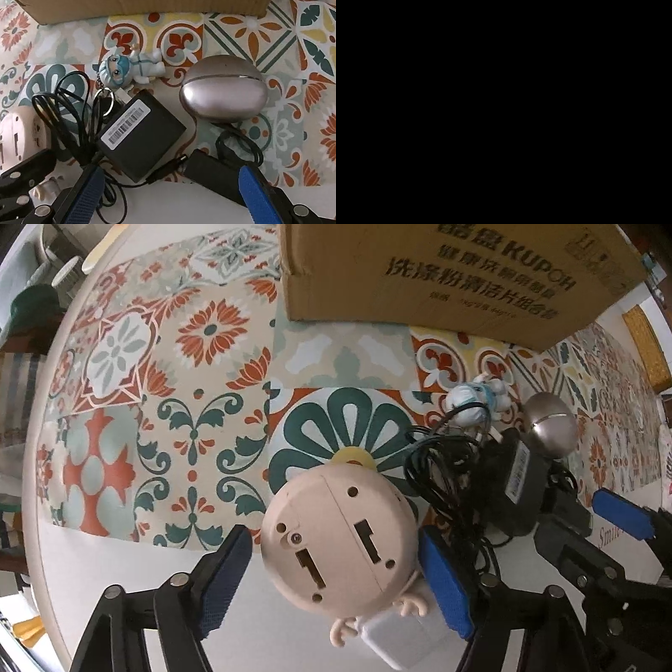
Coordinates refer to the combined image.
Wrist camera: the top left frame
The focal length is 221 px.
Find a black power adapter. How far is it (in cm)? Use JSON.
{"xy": [139, 134], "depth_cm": 14.1}
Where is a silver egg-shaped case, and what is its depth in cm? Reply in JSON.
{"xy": [224, 92], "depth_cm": 14.4}
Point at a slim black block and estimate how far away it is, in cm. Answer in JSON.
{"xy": [214, 177], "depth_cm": 13.4}
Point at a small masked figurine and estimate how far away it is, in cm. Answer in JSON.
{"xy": [128, 69], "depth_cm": 15.9}
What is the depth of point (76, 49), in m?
0.19
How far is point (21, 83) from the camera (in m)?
0.19
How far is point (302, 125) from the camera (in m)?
0.16
